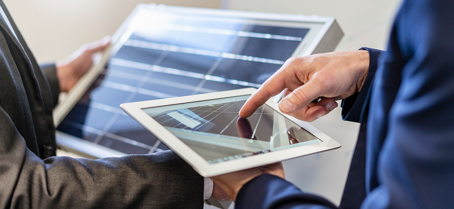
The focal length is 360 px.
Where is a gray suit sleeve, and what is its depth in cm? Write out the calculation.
Pixel: (52, 80)
Opposite edges: (47, 63), (57, 102)
Apparent size = sqrt((57 - 47)**2 + (102 - 63)**2) = 40 px
Actual size ~ 9.5 cm
Distance from the camera = focal length * actual size / apparent size = 360 * 9.5 / 40 = 85.5 cm
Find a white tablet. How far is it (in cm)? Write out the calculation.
Pixel: (227, 131)
Opposite edges: (120, 106), (340, 145)
Apparent size = sqrt((340 - 120)**2 + (145 - 106)**2) = 223 px
Actual size ~ 27.2 cm
Distance from the camera = focal length * actual size / apparent size = 360 * 27.2 / 223 = 43.9 cm
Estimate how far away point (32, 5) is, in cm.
106.2
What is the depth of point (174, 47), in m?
0.797
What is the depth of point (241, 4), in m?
0.991
